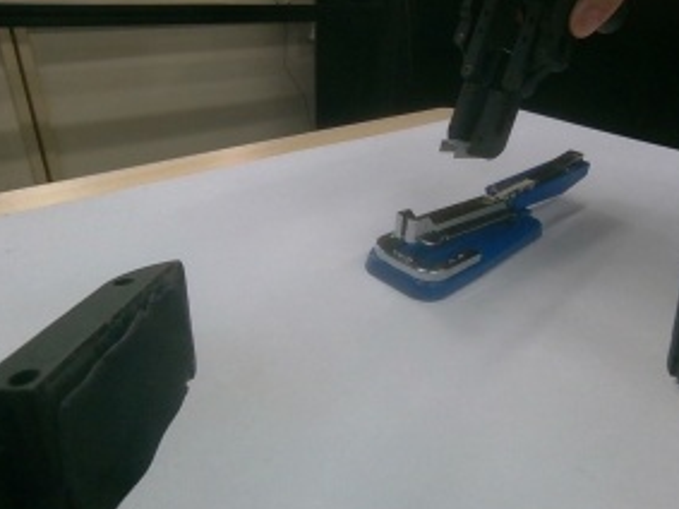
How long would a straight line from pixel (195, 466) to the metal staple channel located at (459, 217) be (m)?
0.203m
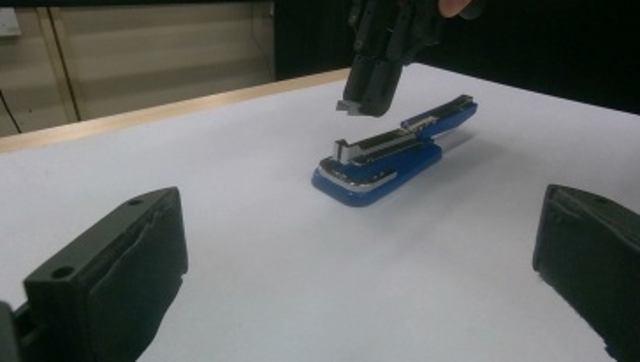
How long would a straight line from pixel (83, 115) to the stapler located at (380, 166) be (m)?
1.405m
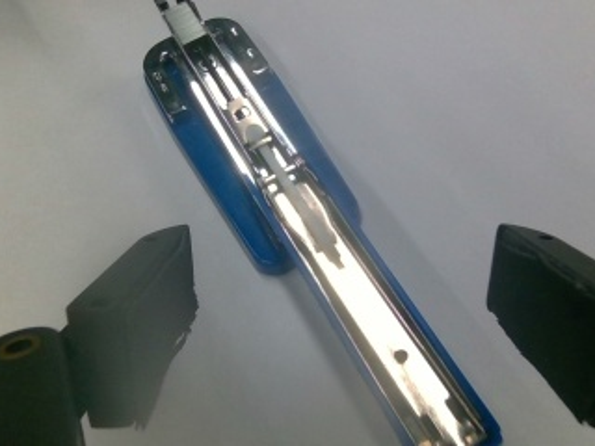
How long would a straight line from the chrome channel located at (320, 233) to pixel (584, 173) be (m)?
0.121m
